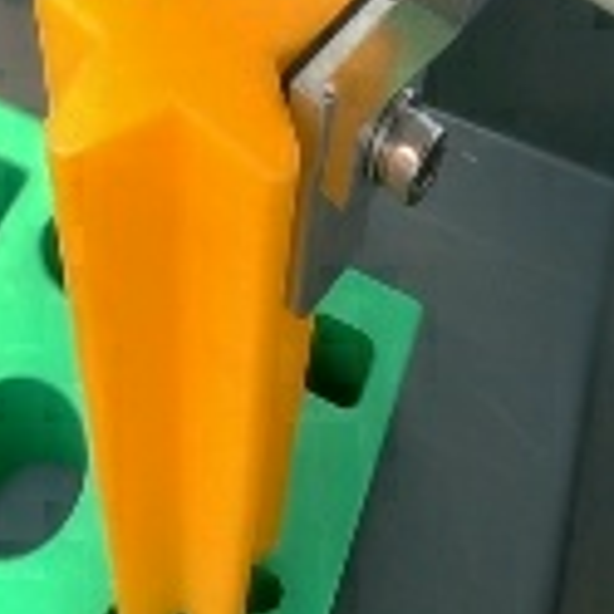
- how much behind the point at (x=71, y=164) is the point at (x=503, y=488)
- 0.220 m
- Report the depth value at the point at (x=503, y=523).
- 0.316 m
- How far is the point at (x=488, y=375) to the point at (x=454, y=577)?
- 0.074 m
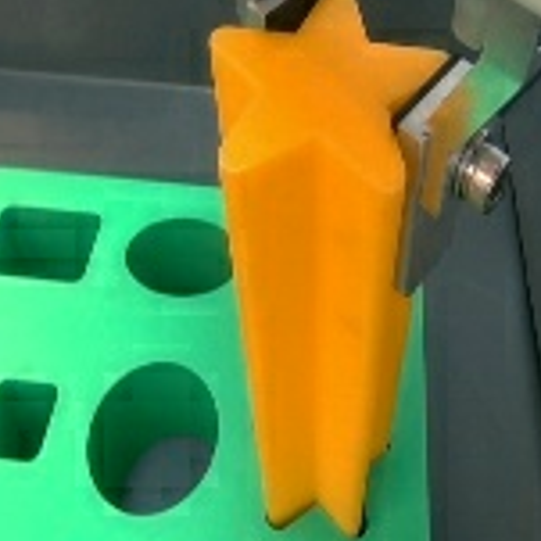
- Report the depth value at the point at (x=428, y=313).
- 0.321 m
- How far is the point at (x=66, y=356) to the point at (x=395, y=137)?
- 0.190 m
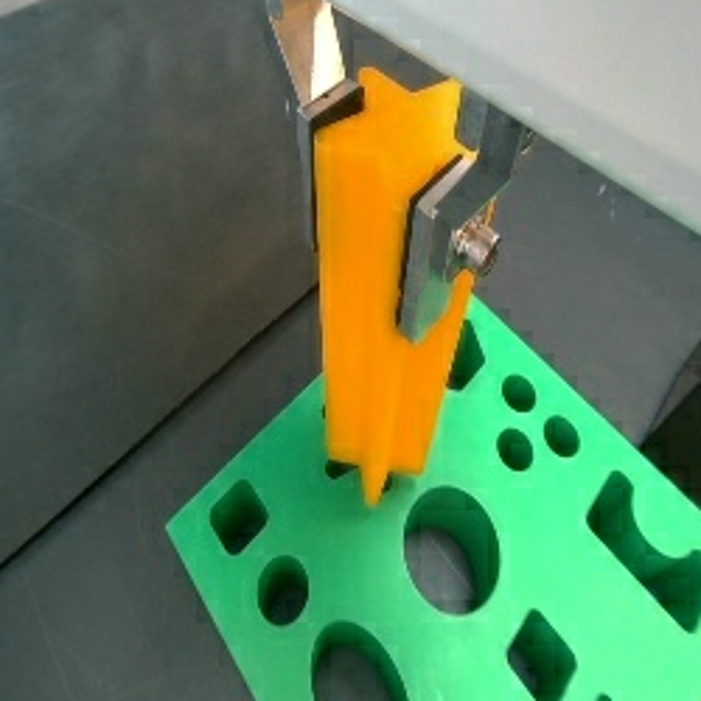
- Report the depth value at the point at (x=621, y=419).
- 0.335 m
- How far is the point at (x=127, y=500) to the point at (x=520, y=550)?
- 0.250 m
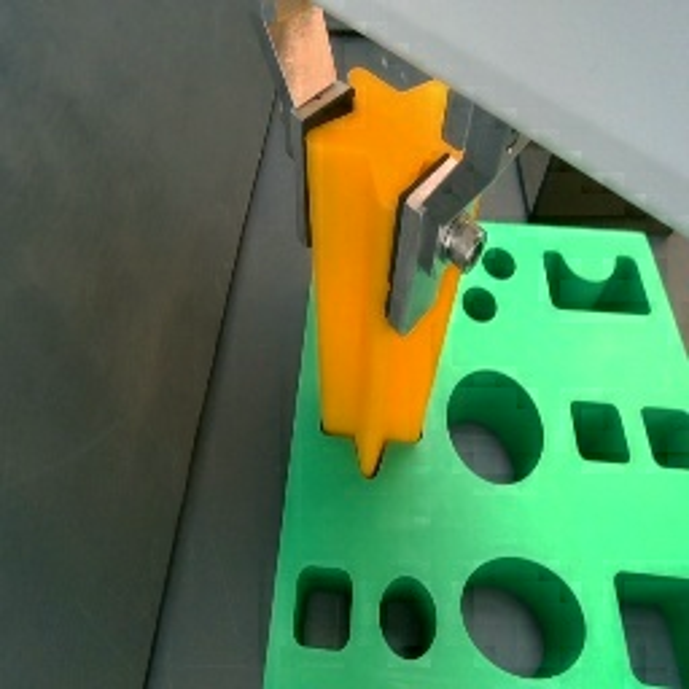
- Report the depth value at the point at (x=95, y=141).
- 0.277 m
- How far is the point at (x=189, y=531) to the point at (x=343, y=356)?
- 0.160 m
